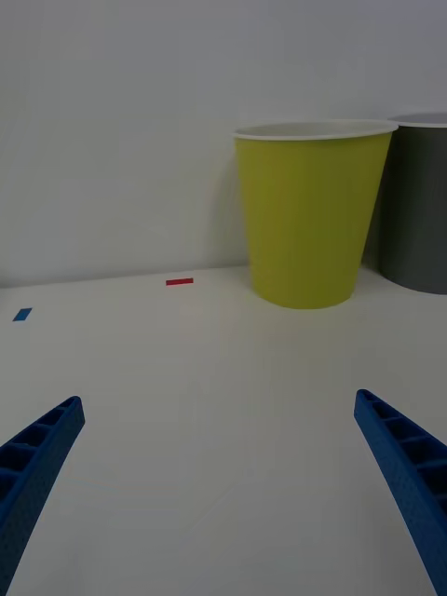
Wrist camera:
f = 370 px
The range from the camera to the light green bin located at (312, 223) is 44 centimetres.
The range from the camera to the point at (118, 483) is 29 centimetres.
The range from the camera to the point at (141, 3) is 47 centimetres.
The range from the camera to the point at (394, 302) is 52 centimetres.
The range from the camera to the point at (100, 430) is 34 centimetres.
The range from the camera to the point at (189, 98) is 53 centimetres.
